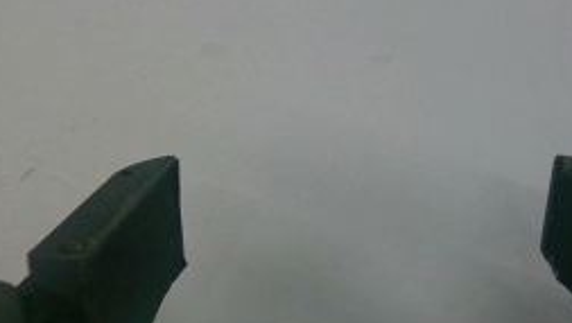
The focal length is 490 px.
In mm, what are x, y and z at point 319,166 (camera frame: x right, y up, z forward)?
(10, -1, 142)

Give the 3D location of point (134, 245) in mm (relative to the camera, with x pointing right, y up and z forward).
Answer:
(-23, -13, 77)

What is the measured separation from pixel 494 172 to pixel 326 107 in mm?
54

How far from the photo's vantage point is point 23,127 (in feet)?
0.564

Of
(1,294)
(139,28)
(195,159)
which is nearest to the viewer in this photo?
(1,294)

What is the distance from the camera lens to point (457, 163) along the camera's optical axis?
0.134 meters

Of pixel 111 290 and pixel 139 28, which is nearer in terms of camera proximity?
pixel 111 290

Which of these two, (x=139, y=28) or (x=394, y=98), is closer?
(x=394, y=98)

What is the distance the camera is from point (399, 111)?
0.149 metres

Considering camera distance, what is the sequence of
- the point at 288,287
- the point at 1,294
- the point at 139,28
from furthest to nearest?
1. the point at 139,28
2. the point at 288,287
3. the point at 1,294

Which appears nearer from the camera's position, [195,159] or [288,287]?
[288,287]

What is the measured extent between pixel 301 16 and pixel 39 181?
0.106 meters

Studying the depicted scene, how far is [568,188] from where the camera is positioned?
0.272 feet

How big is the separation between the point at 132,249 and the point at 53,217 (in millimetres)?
83

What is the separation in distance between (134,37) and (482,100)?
132 millimetres

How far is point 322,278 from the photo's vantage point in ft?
0.397

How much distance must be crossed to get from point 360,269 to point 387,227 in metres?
0.014

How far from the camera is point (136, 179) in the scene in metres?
0.085

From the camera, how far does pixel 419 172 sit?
0.441 feet

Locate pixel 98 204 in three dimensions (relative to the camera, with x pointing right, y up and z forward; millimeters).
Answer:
(-29, -7, 77)

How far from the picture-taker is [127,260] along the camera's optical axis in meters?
0.075

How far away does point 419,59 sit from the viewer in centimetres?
16.1

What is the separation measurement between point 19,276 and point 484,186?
0.415 ft
